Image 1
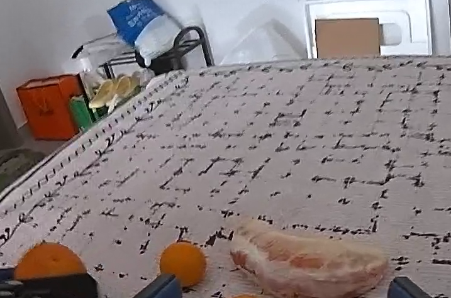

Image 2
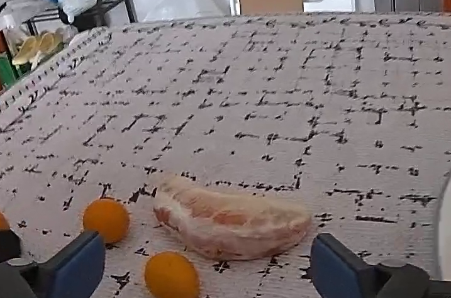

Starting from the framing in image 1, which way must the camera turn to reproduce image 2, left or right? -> right
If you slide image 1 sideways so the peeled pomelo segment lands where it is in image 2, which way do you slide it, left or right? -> left
